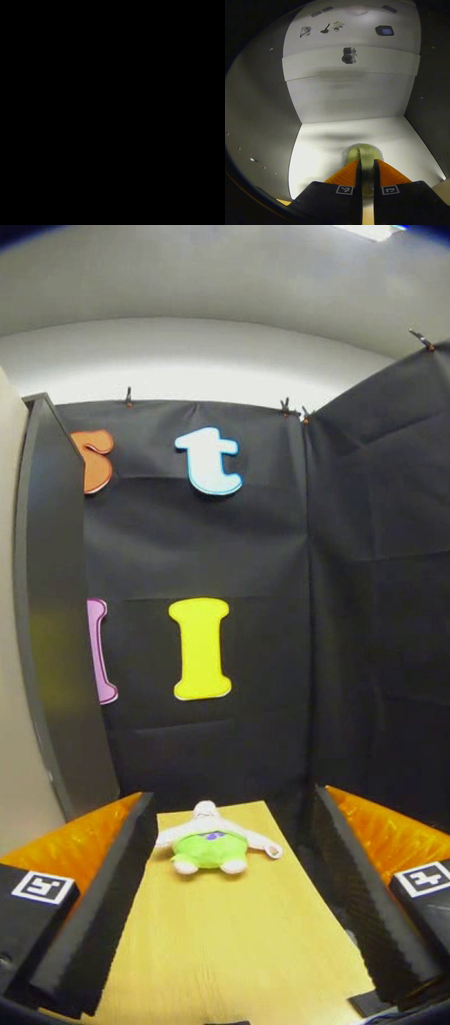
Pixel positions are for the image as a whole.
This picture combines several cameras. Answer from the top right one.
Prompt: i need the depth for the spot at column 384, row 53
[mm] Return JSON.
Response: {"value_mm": 185}

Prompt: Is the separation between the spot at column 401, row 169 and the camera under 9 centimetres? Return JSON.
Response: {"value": false}

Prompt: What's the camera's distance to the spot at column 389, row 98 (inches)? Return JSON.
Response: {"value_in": 10.6}

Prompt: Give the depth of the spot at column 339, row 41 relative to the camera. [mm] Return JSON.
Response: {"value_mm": 178}

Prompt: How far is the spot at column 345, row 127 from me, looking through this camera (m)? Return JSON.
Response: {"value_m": 0.300}

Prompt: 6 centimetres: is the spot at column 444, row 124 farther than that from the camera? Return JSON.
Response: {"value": true}

